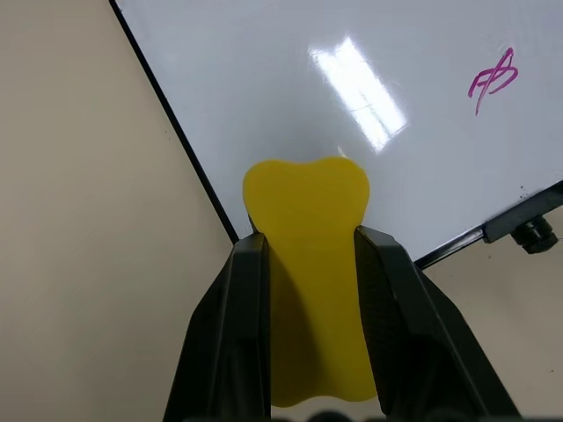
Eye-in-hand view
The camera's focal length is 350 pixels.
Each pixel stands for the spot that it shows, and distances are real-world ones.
As the crow flies, the spot at (332,361) to the spot at (318,121) is 5 in.
As the crow flies, the spot at (310,133) to the spot at (383,70) is 2 in.
As the crow flies, the spot at (314,212) to the spot at (312,98) is 4 in.
Depth comparison of the spot at (332,361) and the spot at (312,98): the farther is the spot at (312,98).
